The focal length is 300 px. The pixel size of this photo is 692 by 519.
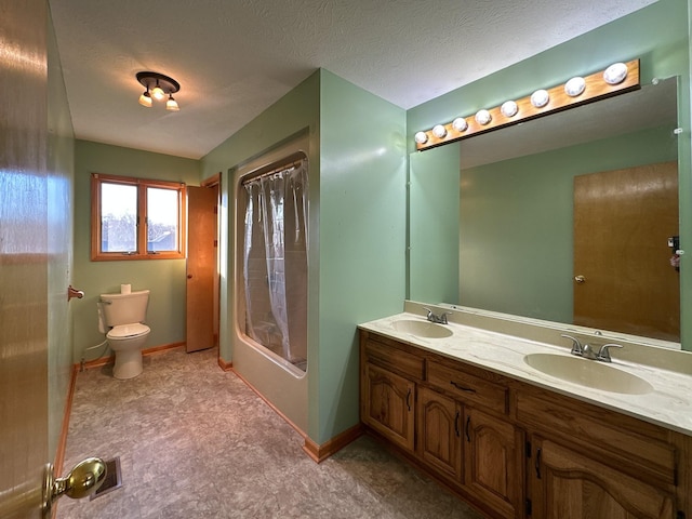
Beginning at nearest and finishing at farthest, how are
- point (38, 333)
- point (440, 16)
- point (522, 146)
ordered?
point (38, 333) → point (440, 16) → point (522, 146)

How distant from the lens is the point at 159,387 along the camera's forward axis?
2797 millimetres

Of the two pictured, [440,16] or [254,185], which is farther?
[254,185]

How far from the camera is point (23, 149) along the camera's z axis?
42 centimetres

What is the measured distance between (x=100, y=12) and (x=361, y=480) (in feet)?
9.25

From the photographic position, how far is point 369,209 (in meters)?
2.18

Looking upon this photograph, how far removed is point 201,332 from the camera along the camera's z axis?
3750 millimetres

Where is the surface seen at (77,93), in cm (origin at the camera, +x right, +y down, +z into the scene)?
(-198, -122, 220)

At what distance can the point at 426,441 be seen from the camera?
1.72 meters

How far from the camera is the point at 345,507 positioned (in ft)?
5.11

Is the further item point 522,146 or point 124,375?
point 124,375

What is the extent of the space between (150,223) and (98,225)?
487 millimetres

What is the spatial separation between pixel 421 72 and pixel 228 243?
2350mm

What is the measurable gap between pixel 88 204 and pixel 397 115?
331 centimetres

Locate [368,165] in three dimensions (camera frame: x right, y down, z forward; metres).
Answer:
(0.16, -0.68, 2.16)

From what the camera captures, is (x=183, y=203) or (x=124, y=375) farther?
(x=183, y=203)

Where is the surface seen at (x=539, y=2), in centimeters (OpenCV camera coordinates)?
(90, -119, 138)

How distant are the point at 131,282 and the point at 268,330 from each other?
1.95m

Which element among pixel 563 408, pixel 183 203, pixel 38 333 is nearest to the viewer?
pixel 38 333

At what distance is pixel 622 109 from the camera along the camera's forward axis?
1.51 meters

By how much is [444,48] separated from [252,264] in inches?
90.6

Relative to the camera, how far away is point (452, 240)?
229cm

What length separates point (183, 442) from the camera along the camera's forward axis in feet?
6.71
